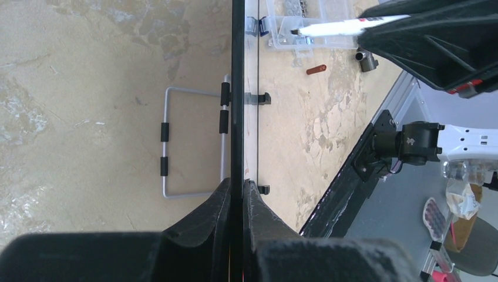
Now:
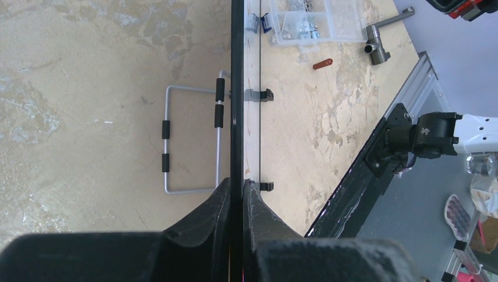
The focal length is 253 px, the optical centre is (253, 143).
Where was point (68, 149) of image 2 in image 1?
[56, 151]
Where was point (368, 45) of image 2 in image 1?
[359, 52]
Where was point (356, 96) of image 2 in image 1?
[346, 101]
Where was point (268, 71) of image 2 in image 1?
[264, 74]
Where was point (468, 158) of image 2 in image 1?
[445, 163]
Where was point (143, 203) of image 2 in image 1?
[135, 208]
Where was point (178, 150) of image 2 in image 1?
[172, 153]
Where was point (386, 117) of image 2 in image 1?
[373, 123]
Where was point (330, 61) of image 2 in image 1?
[324, 67]
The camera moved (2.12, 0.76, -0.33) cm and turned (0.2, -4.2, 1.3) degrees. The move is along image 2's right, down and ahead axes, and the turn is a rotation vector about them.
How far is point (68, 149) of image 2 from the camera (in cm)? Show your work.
In image 1: (56, 151)
Lens distortion: small
With the camera's turn undone = (56, 151) rotated by (-0.2, 4.2, -1.3) degrees = (84, 155)
Parallax in x = 84 - 68 = 16 px
Pixels from centre = 84 - 253 = -169 px
Depth = (focal length * move right - pixels from centre * move ahead) / parallax = (253 * 2.12 - (-169) * (-0.33)) / 16 = (536.36 - 55.77) / 16 = 480.59 / 16 = 30.0 cm
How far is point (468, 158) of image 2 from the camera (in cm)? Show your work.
In image 1: (445, 163)
Lens distortion: small
With the camera's turn undone = (445, 163) rotated by (-0.2, 4.2, -1.3) degrees = (477, 160)
Parallax in x = 477 - 468 = 9 px, too small to triangulate
Estimated depth: about 82.8 cm
